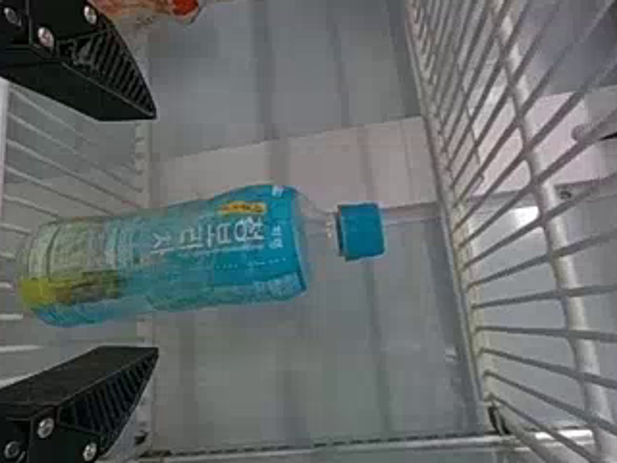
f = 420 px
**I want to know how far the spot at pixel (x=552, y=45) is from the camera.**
39.8 centimetres

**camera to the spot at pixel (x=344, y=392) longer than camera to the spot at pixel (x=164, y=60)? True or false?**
false

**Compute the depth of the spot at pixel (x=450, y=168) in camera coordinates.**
35.3 centimetres

